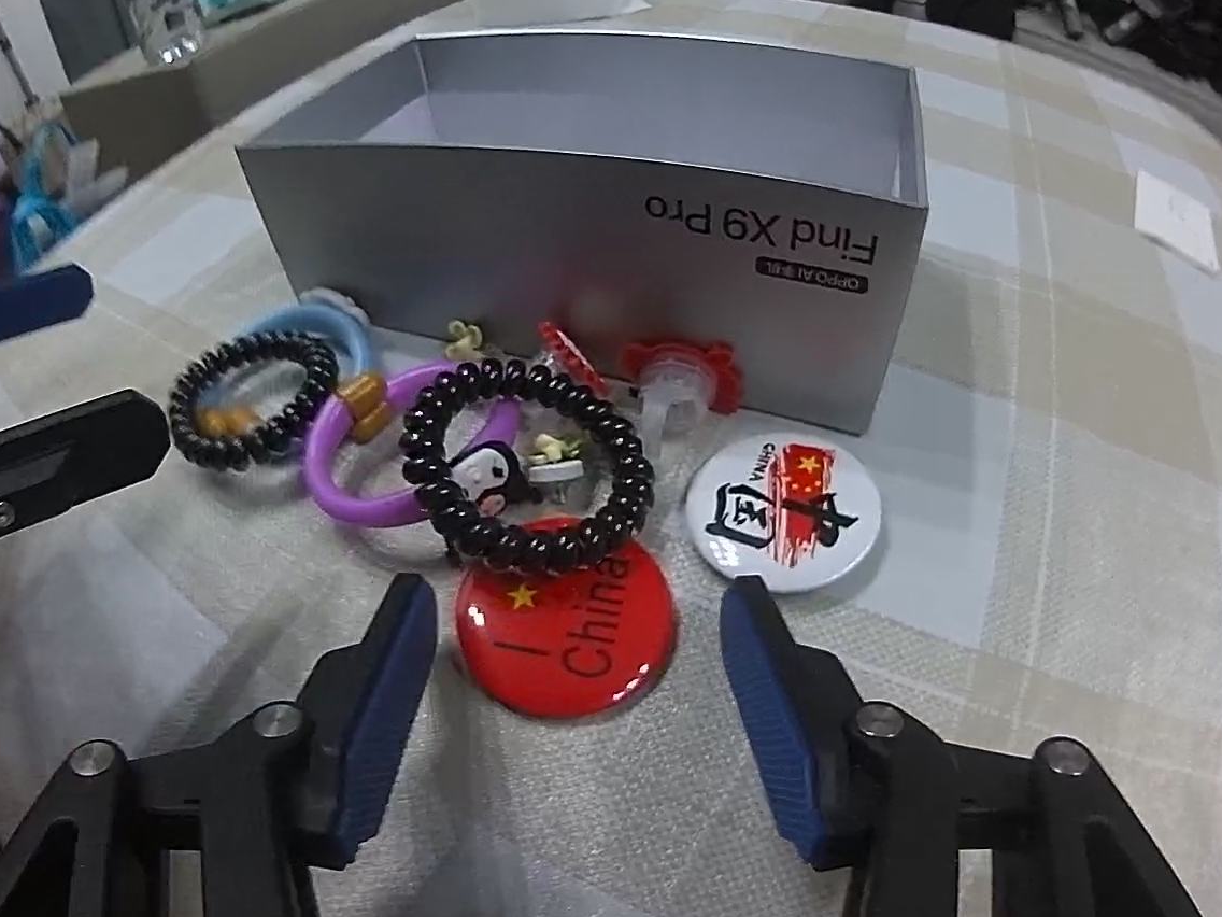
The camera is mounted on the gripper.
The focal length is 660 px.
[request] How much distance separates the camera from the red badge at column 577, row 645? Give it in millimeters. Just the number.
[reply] 120
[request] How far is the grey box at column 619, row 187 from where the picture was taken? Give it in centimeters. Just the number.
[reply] 13.1
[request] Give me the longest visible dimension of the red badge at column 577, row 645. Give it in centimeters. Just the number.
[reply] 4.2
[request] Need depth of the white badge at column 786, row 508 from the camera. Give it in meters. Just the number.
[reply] 0.135
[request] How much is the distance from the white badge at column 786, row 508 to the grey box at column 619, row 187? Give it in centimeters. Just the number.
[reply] 7.5
